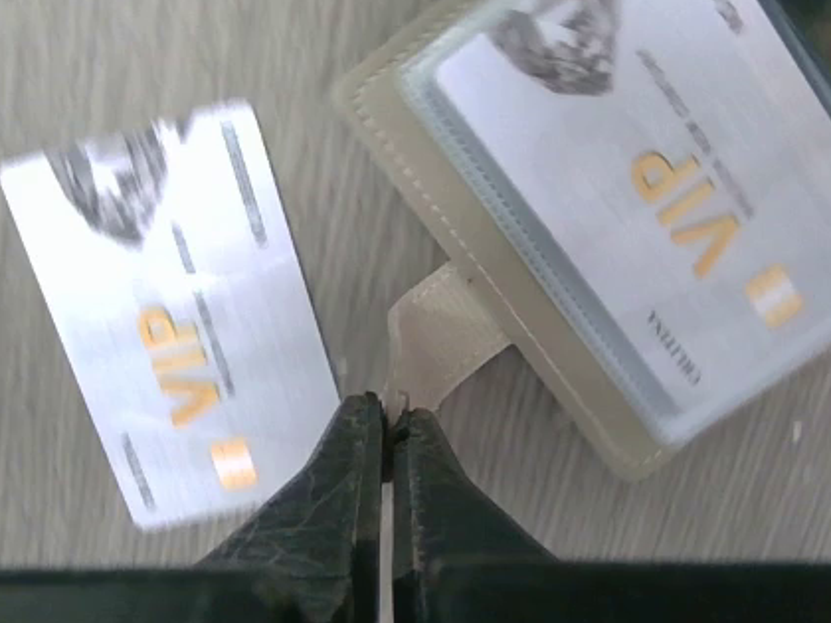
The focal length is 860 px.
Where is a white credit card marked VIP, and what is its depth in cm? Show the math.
Position in the image: (630, 93)
Edges: (549, 233), (803, 75)
Size in the image = √((803 - 549)² + (233 - 75)²) = 299 px
Real size ≈ 5.4 cm
Depth = focal length × real size / size in the image = 860 × 5.4 / 299 = 15.5 cm
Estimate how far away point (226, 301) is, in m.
0.180
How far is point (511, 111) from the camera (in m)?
0.159
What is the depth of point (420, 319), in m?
0.179
